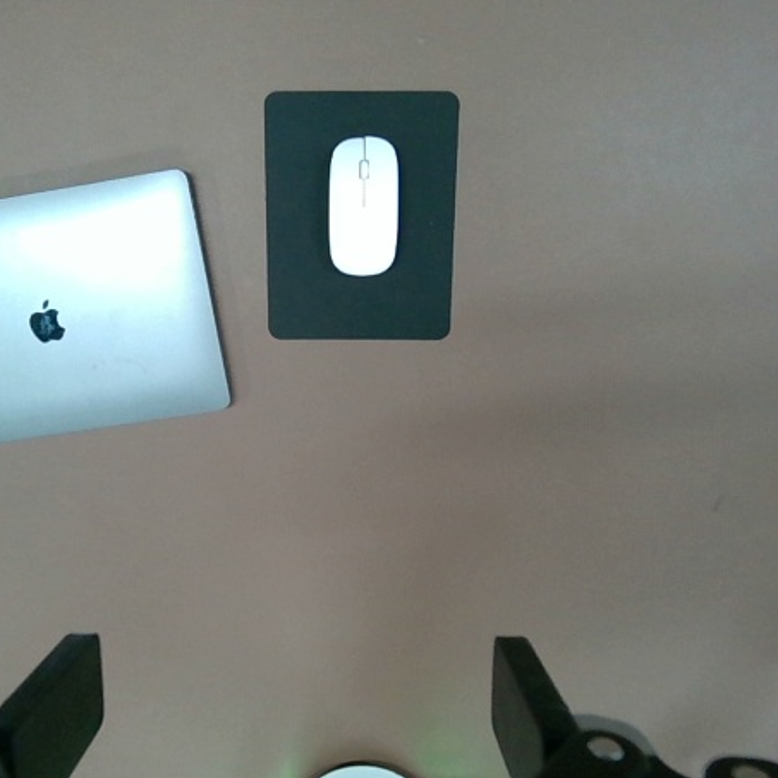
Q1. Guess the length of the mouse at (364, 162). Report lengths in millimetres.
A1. 114 millimetres

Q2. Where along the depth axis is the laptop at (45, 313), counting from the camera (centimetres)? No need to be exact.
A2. 59 centimetres

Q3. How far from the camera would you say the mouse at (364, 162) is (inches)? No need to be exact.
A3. 22 inches

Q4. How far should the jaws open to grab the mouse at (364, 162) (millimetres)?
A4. 58 millimetres

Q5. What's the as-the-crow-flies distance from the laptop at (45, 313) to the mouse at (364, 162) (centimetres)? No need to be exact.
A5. 31 centimetres

